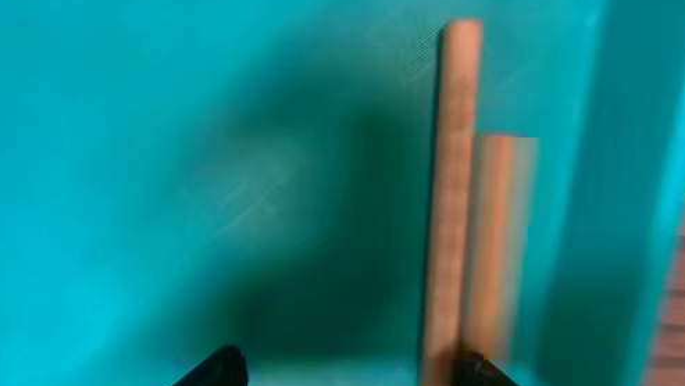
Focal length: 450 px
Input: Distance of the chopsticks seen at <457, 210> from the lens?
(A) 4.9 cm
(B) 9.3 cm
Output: B
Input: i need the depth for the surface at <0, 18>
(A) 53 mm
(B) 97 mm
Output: B
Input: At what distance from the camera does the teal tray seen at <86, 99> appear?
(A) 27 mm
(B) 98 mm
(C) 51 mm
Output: B
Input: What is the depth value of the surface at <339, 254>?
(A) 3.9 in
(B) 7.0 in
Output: A
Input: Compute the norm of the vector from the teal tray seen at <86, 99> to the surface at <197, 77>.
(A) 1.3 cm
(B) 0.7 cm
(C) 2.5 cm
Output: C
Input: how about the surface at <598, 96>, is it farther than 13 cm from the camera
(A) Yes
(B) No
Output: B
